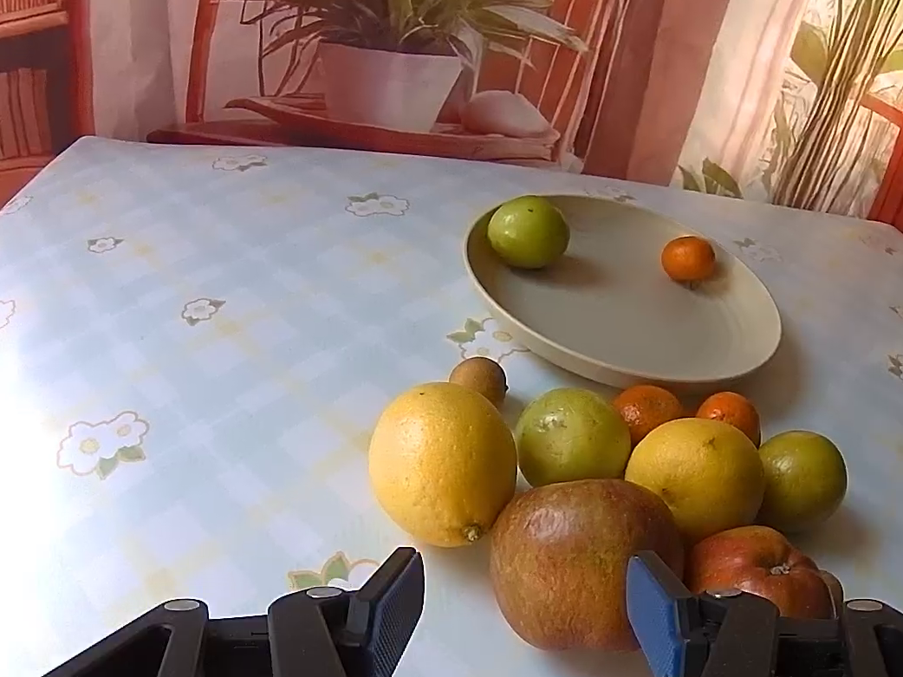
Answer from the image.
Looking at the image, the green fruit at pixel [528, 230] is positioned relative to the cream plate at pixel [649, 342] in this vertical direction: up.
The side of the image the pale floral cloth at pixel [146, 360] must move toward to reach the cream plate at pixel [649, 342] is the right.
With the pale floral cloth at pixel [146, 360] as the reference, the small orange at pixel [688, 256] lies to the right in the picture.
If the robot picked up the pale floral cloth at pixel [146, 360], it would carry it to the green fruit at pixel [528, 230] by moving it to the right in the frame.
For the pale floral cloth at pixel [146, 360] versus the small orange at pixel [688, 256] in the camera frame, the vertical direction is down.
